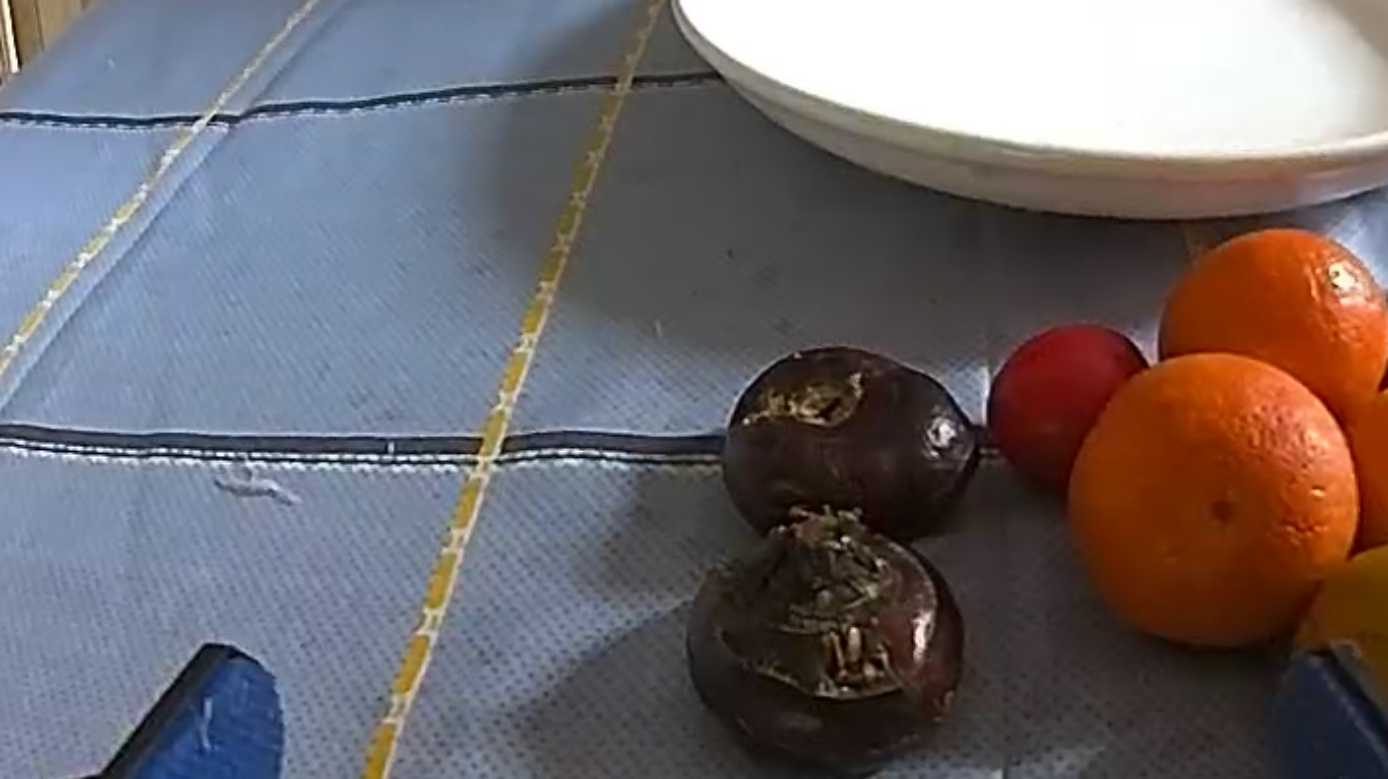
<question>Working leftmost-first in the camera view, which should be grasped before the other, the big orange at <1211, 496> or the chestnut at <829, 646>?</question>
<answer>the chestnut</answer>
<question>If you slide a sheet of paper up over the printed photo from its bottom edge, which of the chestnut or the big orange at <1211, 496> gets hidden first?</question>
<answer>the chestnut</answer>
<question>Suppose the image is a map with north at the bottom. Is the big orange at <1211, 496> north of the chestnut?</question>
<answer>no</answer>
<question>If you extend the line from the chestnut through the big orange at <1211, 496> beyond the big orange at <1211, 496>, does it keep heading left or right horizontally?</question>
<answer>right</answer>
